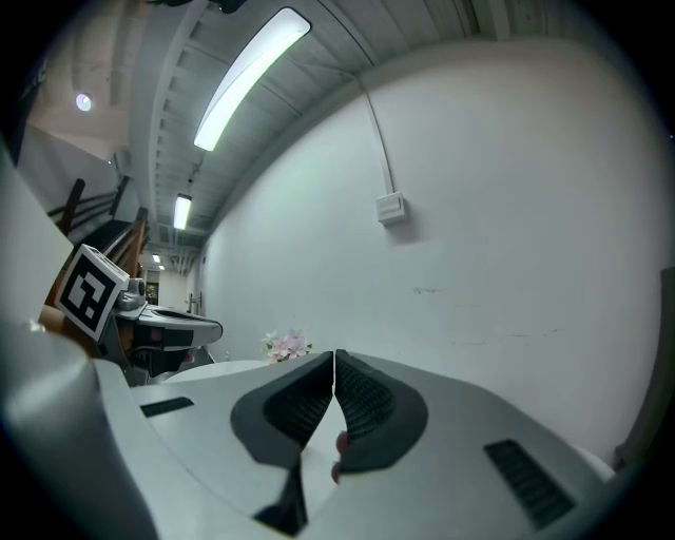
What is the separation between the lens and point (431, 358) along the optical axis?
36.0 cm

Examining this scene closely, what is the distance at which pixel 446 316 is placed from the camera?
0.35m

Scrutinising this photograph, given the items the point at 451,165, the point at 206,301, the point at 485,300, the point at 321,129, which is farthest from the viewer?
the point at 206,301

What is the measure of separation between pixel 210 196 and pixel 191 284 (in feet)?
6.05

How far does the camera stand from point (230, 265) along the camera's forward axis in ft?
4.26

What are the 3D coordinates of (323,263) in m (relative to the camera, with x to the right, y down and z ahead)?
(-0.059, -0.034, 0.624)

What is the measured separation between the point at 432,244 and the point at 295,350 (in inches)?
18.76

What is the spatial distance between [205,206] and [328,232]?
2277 millimetres

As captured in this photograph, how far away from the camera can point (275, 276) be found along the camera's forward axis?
0.81 metres

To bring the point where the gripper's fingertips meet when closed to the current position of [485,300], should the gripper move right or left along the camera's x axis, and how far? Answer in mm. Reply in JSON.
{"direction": "right", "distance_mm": 364}

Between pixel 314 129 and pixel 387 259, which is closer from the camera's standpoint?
pixel 387 259

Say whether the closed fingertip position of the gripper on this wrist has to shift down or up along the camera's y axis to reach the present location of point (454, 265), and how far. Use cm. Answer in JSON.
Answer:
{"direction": "up", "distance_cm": 7.0}

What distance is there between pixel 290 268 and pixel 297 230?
0.613ft

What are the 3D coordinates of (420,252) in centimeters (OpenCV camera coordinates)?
(22.9, -5.4, 41.5)

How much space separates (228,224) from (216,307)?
0.94m

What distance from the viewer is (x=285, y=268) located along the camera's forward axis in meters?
0.77

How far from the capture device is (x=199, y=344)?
14.0 cm

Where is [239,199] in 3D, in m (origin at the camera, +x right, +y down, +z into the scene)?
(-0.984, -0.721, 1.369)

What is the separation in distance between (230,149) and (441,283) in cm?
192.9

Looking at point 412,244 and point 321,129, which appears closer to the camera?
point 412,244

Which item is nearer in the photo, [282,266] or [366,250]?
[366,250]

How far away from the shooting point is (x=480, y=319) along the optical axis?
0.30 meters

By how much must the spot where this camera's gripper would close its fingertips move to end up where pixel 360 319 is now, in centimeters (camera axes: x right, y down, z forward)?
(7.8, 10.2, 39.8)

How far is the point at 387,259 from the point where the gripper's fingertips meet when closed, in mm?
408

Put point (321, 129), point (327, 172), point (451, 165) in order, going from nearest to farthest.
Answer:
1. point (451, 165)
2. point (327, 172)
3. point (321, 129)

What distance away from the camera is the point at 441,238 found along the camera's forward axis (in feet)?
1.25

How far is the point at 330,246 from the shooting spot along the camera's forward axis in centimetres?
61.0
